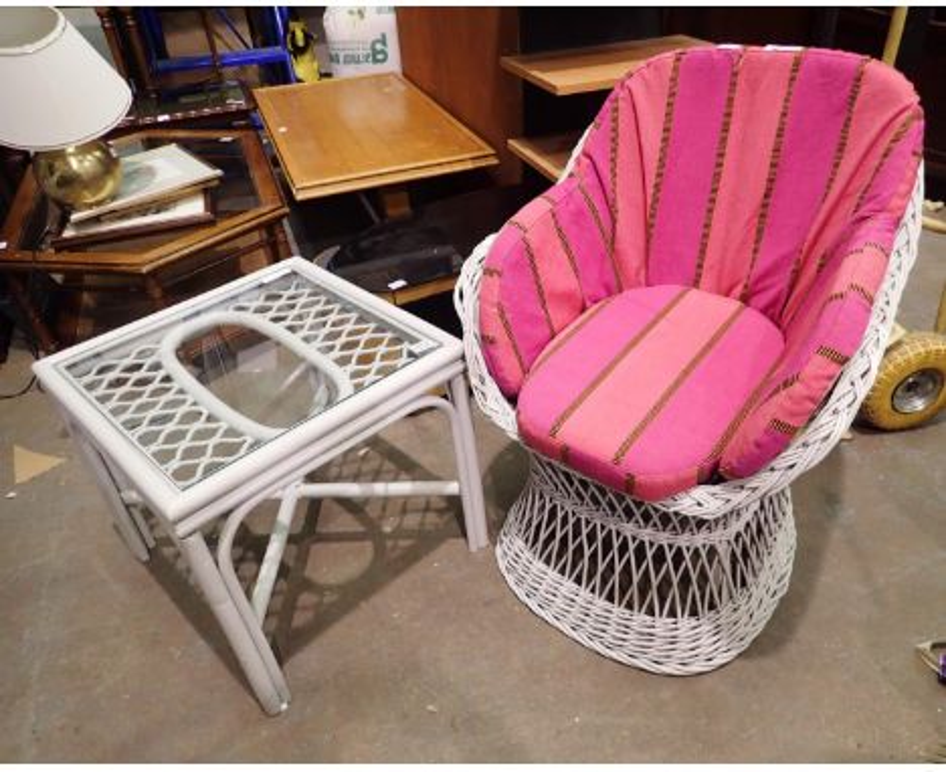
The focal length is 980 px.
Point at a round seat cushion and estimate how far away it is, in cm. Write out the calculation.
Location: (649, 387)
Edges: (526, 441), (779, 332)
Size in the image = sqrt((779 - 526)^2 + (441 - 332)^2) = 275 px
Actual size: about 38.2 cm
Depth = focal length * actual size / size in the image = 980 * 38.2 / 275 = 136.1 cm
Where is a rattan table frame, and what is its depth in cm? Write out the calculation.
Location: (265, 463)
Edges: (112, 516), (467, 399)
Size in the image = sqrt((467 - 112)^2 + (516 - 399)^2) = 374 px
Actual size: about 49.5 cm
Depth = focal length * actual size / size in the image = 980 * 49.5 / 374 = 129.7 cm
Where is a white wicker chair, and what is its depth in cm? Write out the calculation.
Location: (682, 538)
Edges: (540, 615), (920, 227)
Size in the image = sqrt((920 - 540)^2 + (615 - 227)^2) = 543 px
Actual size: about 80.0 cm
Depth = focal length * actual size / size in the image = 980 * 80.0 / 543 = 144.4 cm
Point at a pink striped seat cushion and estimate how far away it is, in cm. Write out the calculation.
Location: (722, 217)
Edges: (480, 322), (920, 128)
Size in the image = sqrt((920 - 480)^2 + (322 - 128)^2) = 481 px
Actual size: about 71.0 cm
Depth = focal length * actual size / size in the image = 980 * 71.0 / 481 = 144.7 cm
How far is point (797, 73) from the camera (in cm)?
139.6
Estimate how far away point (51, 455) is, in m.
1.93
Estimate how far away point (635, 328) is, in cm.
146.8
